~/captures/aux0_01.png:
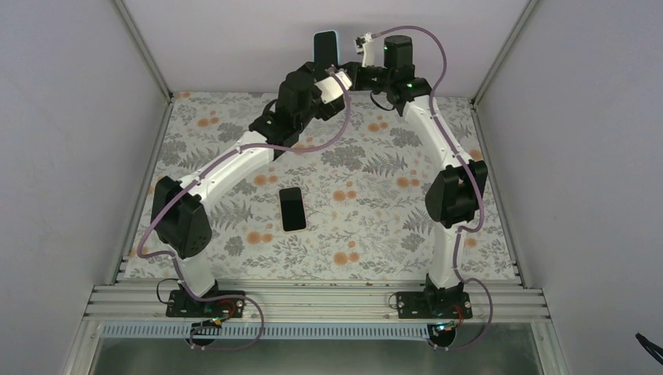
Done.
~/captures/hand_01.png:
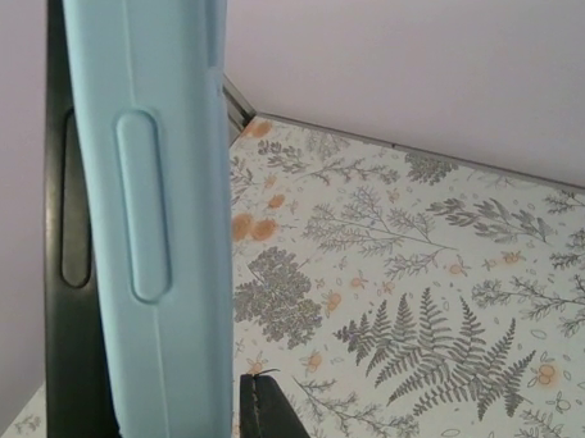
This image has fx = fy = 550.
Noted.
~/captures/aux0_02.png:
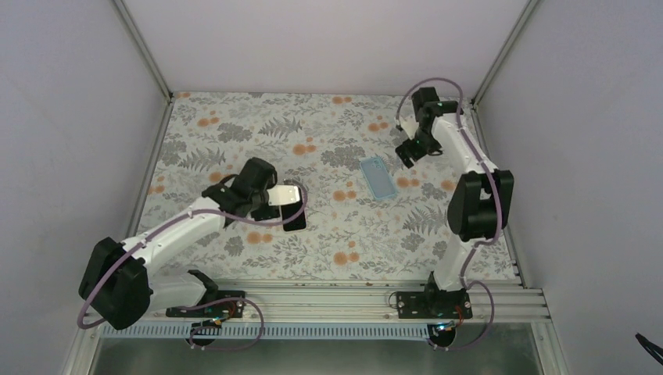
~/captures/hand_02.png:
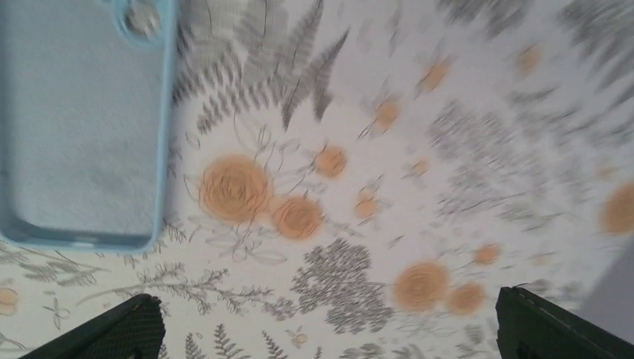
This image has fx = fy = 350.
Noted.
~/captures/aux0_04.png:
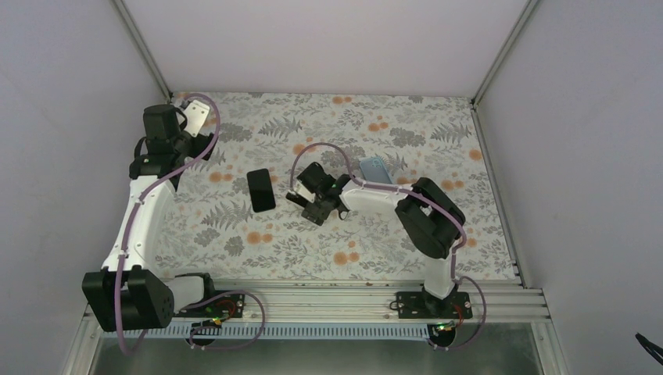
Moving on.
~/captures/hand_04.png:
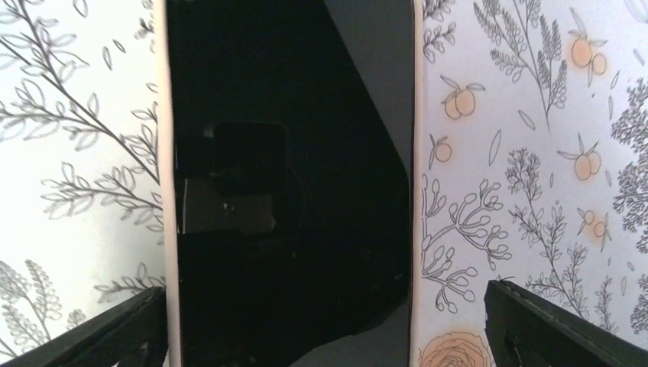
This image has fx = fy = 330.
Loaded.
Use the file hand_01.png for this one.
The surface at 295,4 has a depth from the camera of 47.9cm.
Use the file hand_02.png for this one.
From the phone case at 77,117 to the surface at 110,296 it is 10.5cm.
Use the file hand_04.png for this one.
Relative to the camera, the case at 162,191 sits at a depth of 9.3cm.
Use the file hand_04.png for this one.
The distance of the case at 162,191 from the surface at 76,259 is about 2.9cm.
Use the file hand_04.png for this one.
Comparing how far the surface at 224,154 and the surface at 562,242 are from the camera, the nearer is the surface at 224,154.
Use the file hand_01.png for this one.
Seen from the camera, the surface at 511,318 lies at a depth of 42.7cm.
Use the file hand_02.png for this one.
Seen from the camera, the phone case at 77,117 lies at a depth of 17.6cm.
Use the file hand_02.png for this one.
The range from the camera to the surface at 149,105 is 18.1cm.
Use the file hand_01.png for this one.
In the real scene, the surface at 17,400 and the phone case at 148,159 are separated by 81.5cm, point to point.
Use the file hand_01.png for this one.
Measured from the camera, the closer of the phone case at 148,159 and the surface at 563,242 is the phone case at 148,159.
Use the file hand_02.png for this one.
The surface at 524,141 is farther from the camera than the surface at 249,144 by 3.2cm.
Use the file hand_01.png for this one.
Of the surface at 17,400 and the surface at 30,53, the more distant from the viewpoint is the surface at 17,400.
